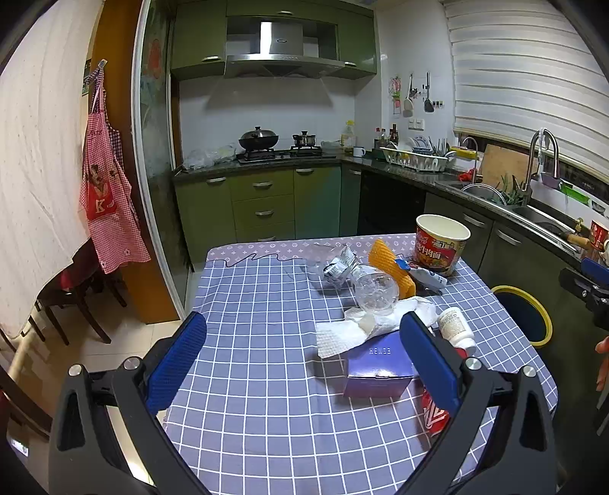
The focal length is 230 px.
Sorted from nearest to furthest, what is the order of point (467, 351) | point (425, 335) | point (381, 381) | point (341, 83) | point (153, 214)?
point (425, 335)
point (381, 381)
point (467, 351)
point (153, 214)
point (341, 83)

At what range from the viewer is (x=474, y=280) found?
43.9 cm

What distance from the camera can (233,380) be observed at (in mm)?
270

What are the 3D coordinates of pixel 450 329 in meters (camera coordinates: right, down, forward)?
(0.221, 0.119, 0.285)

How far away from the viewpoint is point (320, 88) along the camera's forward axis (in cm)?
188.8

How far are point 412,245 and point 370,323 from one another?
1.284 ft

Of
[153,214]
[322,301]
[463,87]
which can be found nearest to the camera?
[322,301]

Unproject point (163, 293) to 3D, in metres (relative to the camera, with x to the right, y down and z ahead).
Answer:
(-0.786, 0.245, 1.147)

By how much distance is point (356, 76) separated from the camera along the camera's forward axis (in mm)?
1765

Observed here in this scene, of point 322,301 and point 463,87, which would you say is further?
point 463,87

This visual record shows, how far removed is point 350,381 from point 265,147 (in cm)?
179.0

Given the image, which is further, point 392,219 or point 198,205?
point 198,205

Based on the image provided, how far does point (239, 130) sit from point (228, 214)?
0.840m

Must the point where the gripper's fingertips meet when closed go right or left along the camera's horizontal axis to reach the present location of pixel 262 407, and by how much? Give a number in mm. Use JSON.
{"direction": "left", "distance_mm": 48}

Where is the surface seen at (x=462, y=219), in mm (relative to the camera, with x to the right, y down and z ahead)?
(697, -134, 842)

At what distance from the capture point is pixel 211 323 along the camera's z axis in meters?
0.364

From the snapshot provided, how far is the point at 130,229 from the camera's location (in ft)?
2.865

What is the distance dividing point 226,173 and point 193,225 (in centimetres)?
44.9

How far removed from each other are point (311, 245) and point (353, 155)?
1638 millimetres

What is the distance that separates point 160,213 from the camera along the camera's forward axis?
1.134m

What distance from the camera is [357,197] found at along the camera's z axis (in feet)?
5.349

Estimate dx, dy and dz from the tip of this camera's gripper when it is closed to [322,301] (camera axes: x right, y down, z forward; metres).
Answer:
(0.038, 0.058, 0.286)

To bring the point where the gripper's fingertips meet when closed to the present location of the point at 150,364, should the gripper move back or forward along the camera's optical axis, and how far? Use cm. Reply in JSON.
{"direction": "back", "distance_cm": 6.4}

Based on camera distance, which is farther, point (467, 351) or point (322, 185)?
point (322, 185)

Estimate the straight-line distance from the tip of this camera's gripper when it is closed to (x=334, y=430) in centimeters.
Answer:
19.2

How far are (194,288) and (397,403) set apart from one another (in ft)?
5.346

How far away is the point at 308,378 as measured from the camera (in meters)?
0.276
